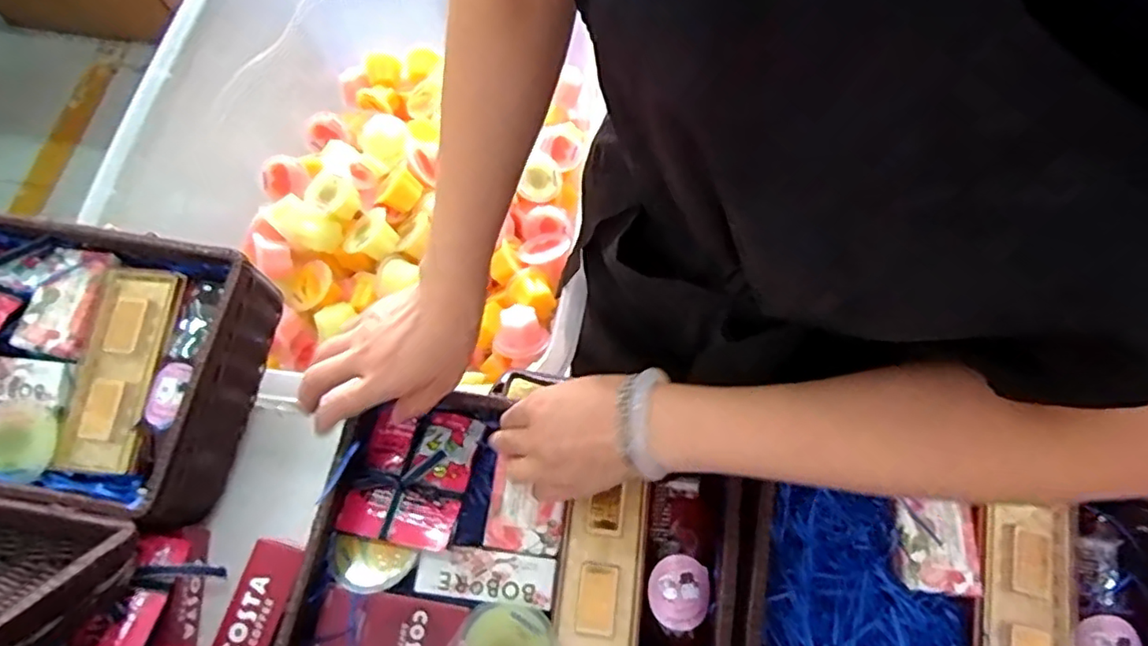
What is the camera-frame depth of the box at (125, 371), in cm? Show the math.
Opposite edges: (147, 269), (90, 473)
Actual size across the line of sight ≈ 17.3 cm
Size in the image = √((147 - 90)² + (473 - 269)²) = 212 px
Focal length ≈ 630 px
Depth = focal length × actual size / size in the image = 630 × 17.3 / 212 = 51.4 cm
